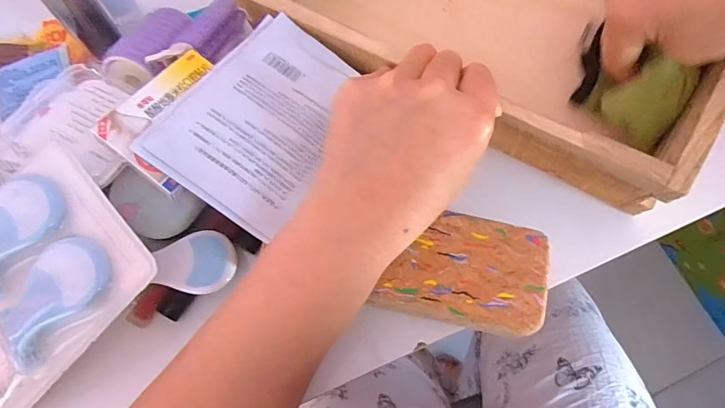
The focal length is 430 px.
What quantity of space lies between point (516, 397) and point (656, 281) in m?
0.793

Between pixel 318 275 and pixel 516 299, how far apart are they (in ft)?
0.366

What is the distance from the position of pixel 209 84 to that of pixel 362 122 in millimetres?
115

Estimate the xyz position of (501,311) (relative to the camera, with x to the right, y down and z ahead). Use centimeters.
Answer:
(7.6, 5.9, 23.2)

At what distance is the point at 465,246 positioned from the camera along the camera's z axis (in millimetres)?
247

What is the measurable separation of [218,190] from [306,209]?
0.062 metres

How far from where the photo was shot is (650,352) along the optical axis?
3.482 ft

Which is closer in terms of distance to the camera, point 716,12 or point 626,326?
point 716,12

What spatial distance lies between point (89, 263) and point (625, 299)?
1213 millimetres

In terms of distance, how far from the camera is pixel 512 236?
249mm

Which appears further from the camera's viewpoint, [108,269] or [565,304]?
[565,304]

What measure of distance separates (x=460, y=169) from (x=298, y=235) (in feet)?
0.283

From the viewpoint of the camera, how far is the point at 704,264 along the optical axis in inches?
35.56

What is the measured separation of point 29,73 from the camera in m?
0.326

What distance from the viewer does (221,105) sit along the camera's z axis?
0.261 meters

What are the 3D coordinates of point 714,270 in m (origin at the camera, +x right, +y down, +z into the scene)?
(0.740, 0.139, 0.881)

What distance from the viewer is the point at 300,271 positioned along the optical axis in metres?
0.204

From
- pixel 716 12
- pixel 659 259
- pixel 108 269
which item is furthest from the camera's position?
pixel 659 259

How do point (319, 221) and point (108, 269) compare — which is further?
point (108, 269)

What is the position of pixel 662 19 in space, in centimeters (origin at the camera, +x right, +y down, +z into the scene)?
(15.2, -9.3, 21.5)

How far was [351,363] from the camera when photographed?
1.027 ft

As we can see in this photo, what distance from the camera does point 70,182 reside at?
245 millimetres

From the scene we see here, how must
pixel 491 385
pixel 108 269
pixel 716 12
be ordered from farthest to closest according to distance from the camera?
pixel 491 385 > pixel 108 269 > pixel 716 12
